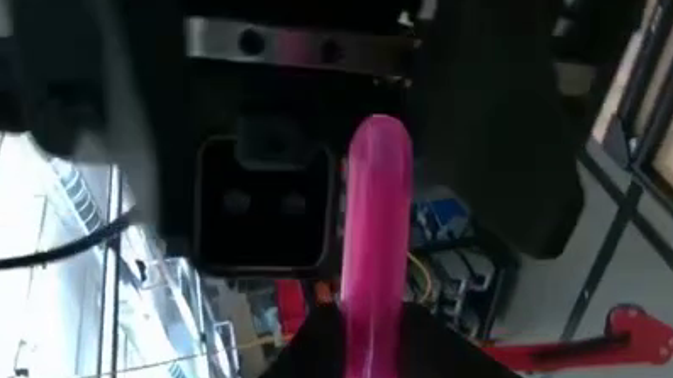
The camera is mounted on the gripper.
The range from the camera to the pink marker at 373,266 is 9 centimetres.
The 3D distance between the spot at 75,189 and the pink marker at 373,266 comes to 469 centimetres.
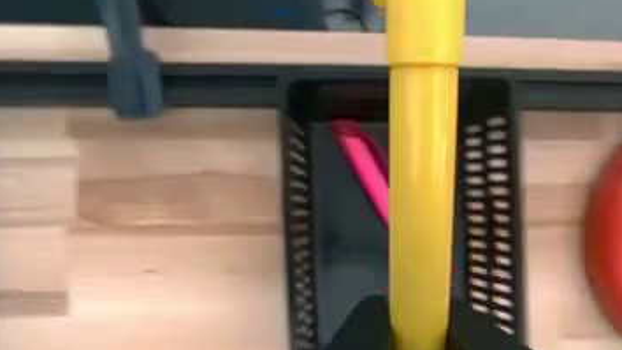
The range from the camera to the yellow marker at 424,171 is 8 centimetres.
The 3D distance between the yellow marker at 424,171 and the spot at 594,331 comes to 29 centimetres.
